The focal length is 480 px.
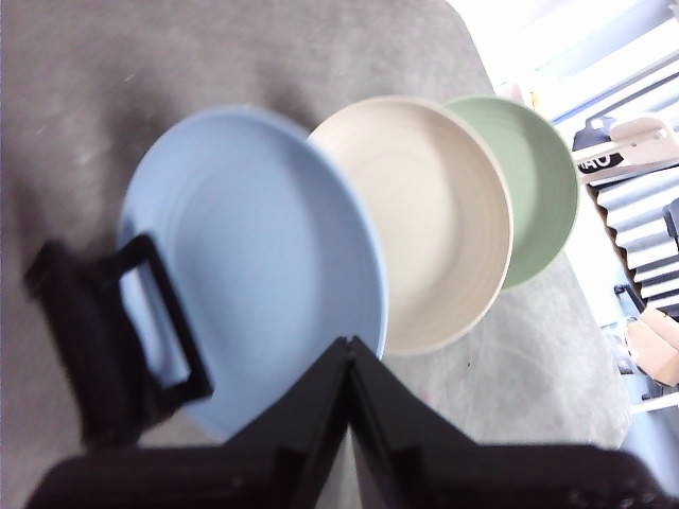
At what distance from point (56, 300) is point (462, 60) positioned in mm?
757

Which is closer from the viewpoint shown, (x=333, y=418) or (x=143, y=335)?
(x=333, y=418)

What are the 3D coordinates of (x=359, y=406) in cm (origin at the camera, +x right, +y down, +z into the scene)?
(0.2, 3.2, 10.1)

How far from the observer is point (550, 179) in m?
0.477

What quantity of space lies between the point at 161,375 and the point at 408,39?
632 mm

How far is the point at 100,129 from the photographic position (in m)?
0.385

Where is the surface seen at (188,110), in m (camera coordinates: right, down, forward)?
(-0.146, -0.133, 0.445)

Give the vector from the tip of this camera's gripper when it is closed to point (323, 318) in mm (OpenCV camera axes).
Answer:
(-16, 9, 167)

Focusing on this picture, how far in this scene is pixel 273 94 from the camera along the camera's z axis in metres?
0.521

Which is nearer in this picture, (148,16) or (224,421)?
(224,421)

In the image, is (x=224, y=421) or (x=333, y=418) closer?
(x=333, y=418)

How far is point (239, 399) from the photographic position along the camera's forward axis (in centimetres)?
31.0

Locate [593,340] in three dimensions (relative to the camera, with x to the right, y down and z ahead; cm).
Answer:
(41.0, 14.3, 80.7)

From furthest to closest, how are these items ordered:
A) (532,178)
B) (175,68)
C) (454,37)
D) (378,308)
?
1. (454,37)
2. (532,178)
3. (175,68)
4. (378,308)

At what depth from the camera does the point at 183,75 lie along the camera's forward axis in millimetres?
455

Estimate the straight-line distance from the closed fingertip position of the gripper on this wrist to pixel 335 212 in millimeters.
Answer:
154

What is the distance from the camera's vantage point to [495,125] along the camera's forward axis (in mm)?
493

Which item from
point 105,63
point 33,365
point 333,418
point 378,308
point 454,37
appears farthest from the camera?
point 454,37

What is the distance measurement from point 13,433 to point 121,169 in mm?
201

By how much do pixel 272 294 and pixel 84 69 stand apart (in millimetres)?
257

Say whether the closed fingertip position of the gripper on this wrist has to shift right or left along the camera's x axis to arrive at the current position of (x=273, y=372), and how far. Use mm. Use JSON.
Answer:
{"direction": "left", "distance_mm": 48}

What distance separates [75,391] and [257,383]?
0.369 feet

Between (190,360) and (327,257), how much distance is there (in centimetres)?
10.6

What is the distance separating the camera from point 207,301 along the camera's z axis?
325 mm

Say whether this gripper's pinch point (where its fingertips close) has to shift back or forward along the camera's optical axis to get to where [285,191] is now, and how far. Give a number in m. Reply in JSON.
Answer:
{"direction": "forward", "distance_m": 0.167}

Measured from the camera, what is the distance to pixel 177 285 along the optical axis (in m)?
0.328

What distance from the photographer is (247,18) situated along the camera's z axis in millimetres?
538
